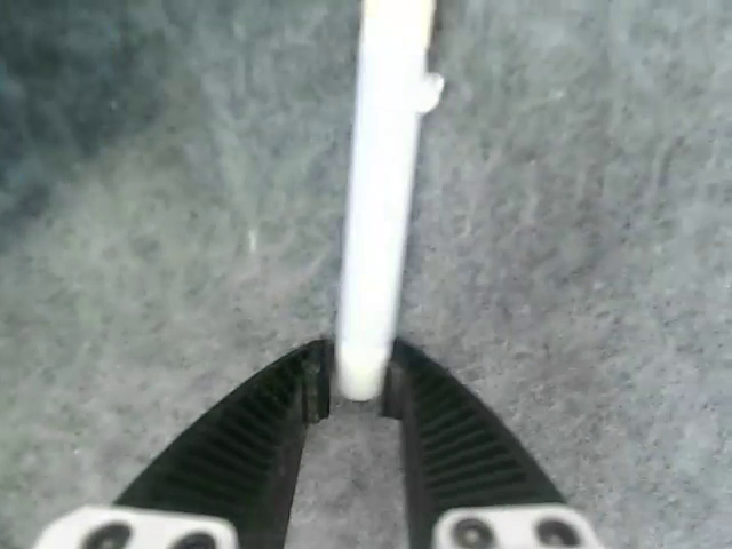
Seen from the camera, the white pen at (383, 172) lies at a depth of 4.1 inches.
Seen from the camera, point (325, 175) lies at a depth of 4.2 inches.
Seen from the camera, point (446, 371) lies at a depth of 4.7 inches.
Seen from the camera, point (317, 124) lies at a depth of 4.0 inches.
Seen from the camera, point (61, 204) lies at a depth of 3.8 inches.
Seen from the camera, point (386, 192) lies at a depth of 4.2 inches.
